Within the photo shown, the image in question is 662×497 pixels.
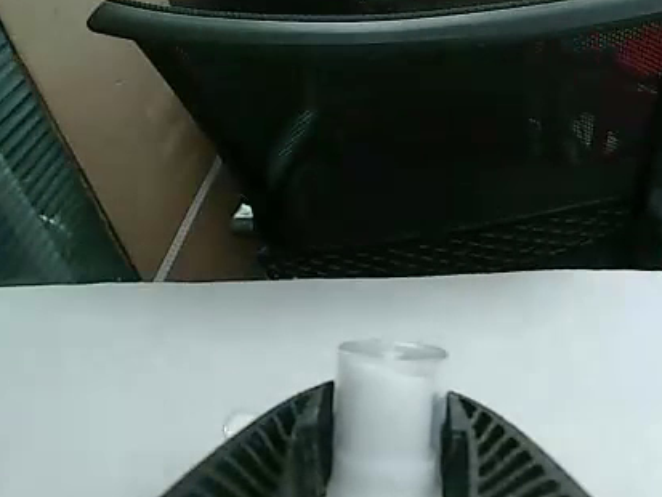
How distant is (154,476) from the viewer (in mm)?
476

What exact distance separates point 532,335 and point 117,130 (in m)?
0.829

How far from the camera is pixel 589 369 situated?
1.525ft

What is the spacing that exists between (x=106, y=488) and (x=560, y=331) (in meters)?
0.320

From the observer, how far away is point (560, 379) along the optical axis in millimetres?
463

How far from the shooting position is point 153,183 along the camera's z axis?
4.033 feet

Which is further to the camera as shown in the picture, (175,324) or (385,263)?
(385,263)

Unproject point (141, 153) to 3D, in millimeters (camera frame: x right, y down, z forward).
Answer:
(-301, -151, 1202)

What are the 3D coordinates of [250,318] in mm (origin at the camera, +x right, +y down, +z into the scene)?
(-62, 55, 570)

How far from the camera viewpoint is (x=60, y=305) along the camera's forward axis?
2.080ft

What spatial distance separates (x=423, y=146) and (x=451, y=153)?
28 millimetres

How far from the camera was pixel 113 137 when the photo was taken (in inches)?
44.60

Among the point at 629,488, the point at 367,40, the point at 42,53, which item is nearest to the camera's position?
the point at 629,488

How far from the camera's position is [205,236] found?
1224 mm

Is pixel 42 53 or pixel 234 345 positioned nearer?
pixel 234 345

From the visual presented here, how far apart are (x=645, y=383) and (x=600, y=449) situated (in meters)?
0.058

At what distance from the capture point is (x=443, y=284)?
0.555 meters

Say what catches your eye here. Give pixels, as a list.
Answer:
- black mesh chair [427, 122]
